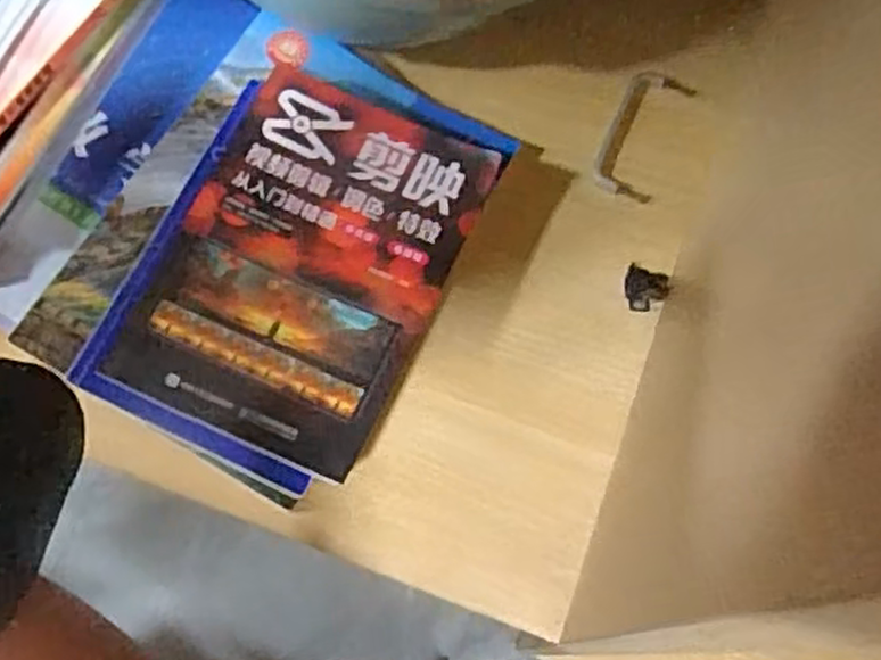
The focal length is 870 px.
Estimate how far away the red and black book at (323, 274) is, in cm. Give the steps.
Opposite edges: (384, 108), (221, 432)
Physical span ≈ 23.2 cm
Span in pixels = √((384 − 221)² + (432 − 108)²) = 363 px
Depth = focal length × physical span ÷ span in pixels = 870 × 23.2 ÷ 363 = 55.6 cm
